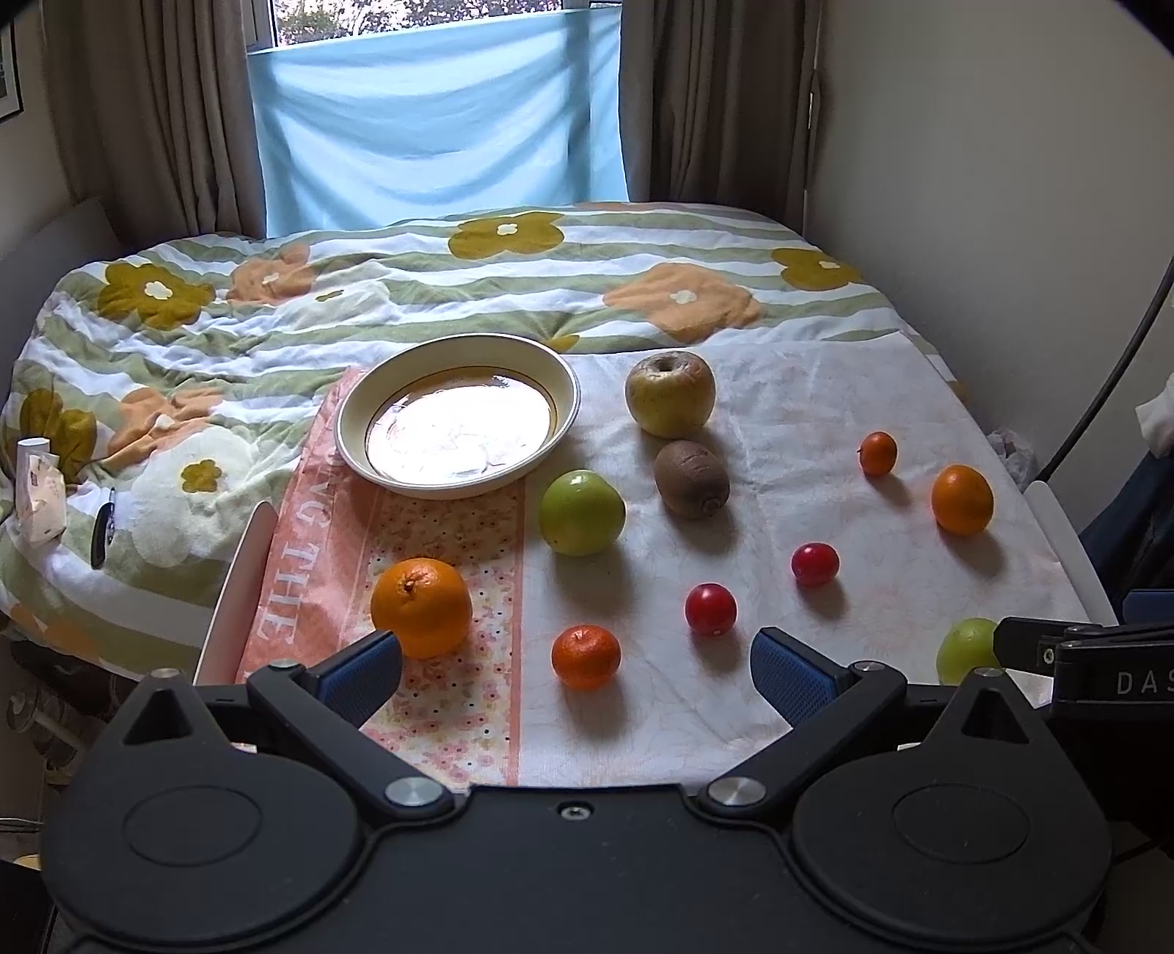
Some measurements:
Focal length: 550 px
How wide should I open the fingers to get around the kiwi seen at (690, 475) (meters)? Best guess: 0.051 metres.
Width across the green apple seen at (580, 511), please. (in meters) Probably around 0.055 metres.
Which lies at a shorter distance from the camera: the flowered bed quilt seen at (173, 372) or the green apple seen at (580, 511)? The green apple is closer to the camera.
